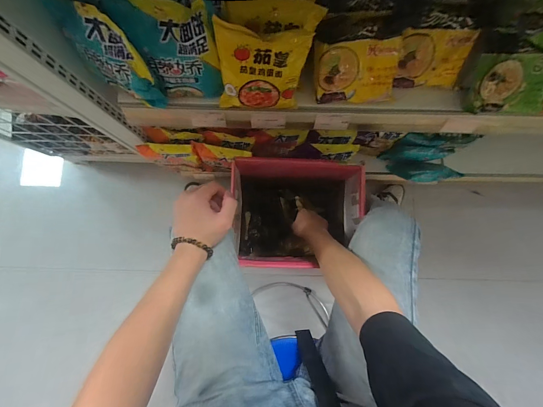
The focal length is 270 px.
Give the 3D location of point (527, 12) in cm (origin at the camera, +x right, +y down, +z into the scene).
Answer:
(39.4, -29.3, 40.8)

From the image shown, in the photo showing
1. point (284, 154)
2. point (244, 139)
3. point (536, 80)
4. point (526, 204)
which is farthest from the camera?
point (526, 204)

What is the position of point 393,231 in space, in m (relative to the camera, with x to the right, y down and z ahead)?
(0.214, 0.048, 0.469)

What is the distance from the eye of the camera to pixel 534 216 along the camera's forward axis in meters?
1.268

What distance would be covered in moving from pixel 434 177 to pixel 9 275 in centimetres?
153.4

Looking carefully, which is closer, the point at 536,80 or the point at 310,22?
the point at 310,22

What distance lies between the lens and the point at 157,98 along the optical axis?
477 mm

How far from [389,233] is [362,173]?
0.189 m

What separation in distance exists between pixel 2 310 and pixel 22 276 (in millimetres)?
129

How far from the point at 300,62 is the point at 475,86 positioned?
1.123 ft

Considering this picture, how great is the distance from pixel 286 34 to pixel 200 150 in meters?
0.422

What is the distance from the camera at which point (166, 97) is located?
489 mm

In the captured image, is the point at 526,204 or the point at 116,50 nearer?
the point at 116,50

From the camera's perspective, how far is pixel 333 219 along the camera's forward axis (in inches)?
37.25

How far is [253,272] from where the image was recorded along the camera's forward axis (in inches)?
37.01

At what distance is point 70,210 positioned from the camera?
116.0 centimetres

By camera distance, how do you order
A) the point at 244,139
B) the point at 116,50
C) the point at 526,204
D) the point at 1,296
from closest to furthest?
the point at 116,50, the point at 244,139, the point at 1,296, the point at 526,204

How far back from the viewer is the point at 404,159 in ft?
2.746

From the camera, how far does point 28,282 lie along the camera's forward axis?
3.506 feet

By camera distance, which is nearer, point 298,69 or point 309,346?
point 298,69

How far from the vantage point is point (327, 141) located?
763 millimetres

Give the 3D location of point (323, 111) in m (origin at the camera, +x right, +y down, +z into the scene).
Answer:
(0.103, -0.182, 0.523)

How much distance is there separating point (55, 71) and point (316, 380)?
660mm
